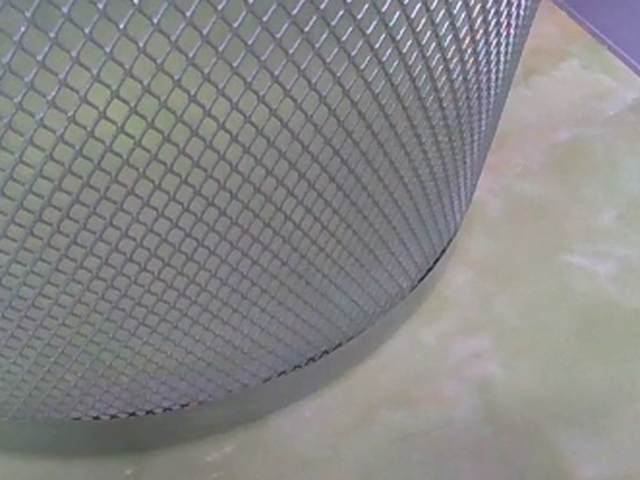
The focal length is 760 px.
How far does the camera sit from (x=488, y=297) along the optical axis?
0.20 metres

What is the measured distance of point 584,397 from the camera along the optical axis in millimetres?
185

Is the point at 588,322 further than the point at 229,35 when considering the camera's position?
Yes

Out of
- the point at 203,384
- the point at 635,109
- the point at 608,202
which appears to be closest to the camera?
the point at 203,384

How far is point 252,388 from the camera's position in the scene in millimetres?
162

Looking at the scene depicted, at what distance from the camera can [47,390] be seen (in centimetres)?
14.4

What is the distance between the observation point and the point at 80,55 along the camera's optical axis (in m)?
0.09

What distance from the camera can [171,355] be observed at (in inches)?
5.60

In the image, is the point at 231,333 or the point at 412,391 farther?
the point at 412,391

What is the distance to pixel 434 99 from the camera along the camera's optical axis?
12.7 centimetres

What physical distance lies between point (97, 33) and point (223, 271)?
0.171 feet

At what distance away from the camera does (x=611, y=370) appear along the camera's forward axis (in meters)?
0.19

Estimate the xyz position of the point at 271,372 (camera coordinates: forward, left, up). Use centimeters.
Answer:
(16.3, 1.1, -2.9)

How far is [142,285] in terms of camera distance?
0.12 metres

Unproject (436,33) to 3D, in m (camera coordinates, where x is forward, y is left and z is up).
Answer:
(0.115, -0.017, 0.031)

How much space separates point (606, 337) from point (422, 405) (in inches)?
2.15

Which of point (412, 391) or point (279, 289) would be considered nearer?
point (279, 289)

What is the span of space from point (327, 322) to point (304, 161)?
2.05 inches

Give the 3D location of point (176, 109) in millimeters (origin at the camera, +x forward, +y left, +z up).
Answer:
(99, 19, 17)

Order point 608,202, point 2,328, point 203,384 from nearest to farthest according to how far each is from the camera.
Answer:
1. point 2,328
2. point 203,384
3. point 608,202

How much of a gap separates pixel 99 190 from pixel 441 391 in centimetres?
10.9

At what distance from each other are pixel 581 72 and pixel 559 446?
155 millimetres

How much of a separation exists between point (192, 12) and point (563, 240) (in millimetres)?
159
